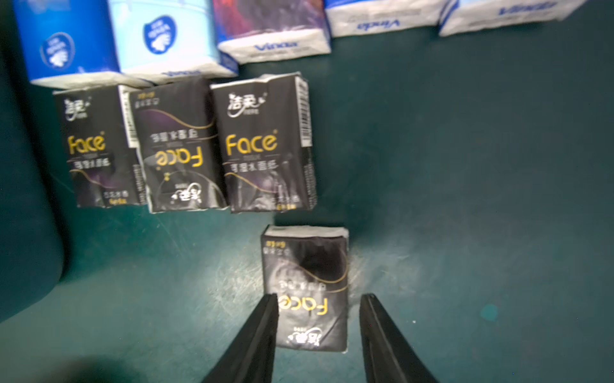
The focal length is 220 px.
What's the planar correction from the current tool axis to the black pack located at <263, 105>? 2.3 cm left and 7.5 cm up.
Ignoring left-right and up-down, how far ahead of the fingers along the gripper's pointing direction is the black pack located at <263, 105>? 4.7 cm.
